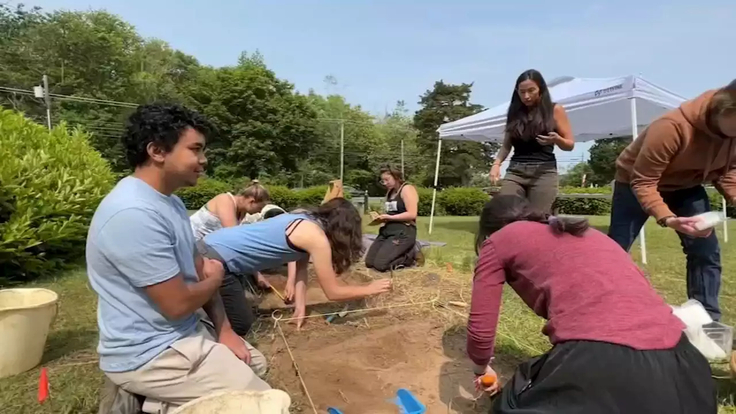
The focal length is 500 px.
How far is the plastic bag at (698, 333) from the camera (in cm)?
206.6
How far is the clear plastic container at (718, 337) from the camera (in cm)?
214.5
